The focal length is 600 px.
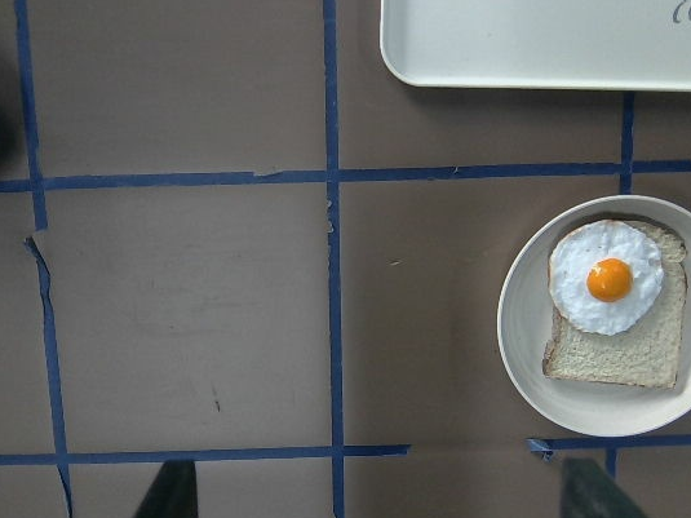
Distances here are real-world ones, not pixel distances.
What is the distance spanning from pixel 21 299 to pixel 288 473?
0.900 feet

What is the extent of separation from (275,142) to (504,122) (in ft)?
0.613

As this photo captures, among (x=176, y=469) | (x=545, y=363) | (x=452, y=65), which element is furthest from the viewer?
(x=545, y=363)

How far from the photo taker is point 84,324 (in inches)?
19.79

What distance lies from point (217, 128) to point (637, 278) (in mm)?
359

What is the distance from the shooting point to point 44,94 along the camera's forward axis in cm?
47.3

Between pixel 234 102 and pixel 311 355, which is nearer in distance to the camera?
pixel 234 102

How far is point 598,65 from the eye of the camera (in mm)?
484

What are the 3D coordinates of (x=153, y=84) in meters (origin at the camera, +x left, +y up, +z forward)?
(0.154, 0.140, 0.475)

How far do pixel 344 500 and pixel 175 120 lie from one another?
14.15 inches

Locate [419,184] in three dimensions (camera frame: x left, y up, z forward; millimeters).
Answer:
(-61, 62, 495)

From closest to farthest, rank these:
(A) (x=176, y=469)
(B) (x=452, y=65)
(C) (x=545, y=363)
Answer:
1. (A) (x=176, y=469)
2. (B) (x=452, y=65)
3. (C) (x=545, y=363)

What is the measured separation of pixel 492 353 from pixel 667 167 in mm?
211

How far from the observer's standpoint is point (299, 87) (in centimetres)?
47.9

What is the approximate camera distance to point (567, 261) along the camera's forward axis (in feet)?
1.586

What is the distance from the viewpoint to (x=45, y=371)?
1.666ft

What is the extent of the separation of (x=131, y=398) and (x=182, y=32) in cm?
30.9

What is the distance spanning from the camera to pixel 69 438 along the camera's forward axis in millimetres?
518

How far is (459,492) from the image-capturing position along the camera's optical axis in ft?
1.763

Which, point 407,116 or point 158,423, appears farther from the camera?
point 158,423

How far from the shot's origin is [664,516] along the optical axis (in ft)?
1.799

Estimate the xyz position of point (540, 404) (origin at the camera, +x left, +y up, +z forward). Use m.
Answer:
(-0.164, -0.123, 0.506)

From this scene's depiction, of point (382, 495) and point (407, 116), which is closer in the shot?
point (407, 116)
